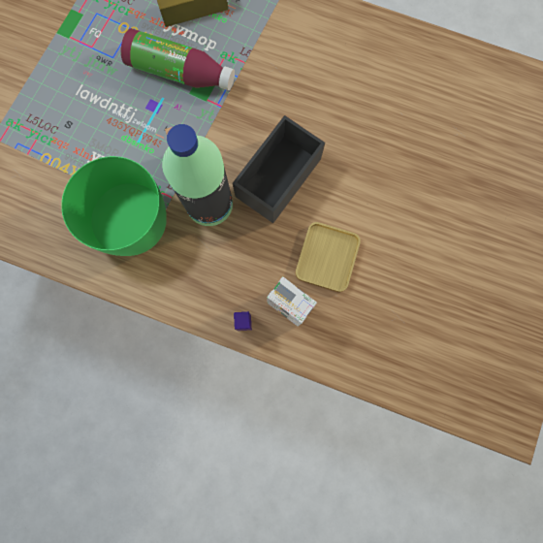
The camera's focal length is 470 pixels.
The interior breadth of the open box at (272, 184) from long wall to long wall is 2.4 inches.
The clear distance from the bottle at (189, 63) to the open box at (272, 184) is 3.9 inches.
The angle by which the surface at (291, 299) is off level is 0 degrees.
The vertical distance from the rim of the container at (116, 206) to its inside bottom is 3.1 inches.
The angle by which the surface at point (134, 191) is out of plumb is 90 degrees.
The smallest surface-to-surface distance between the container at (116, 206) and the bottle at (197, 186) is 0.8 inches.
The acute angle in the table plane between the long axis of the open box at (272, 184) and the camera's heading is 35 degrees.
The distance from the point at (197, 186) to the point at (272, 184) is 7.2 inches.
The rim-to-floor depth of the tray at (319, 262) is 0.3 inches.
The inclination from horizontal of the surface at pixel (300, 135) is 89 degrees.
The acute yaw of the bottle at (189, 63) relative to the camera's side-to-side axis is 19 degrees.
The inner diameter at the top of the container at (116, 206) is 4.8 inches.
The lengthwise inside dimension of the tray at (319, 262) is 3.2 inches.
